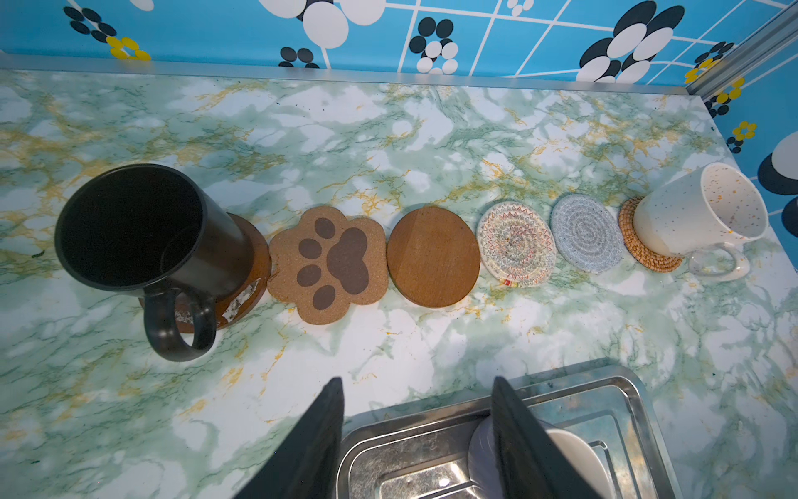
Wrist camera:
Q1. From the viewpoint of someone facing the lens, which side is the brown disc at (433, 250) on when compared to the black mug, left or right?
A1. left

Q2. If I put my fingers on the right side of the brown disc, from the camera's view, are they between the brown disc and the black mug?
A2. no

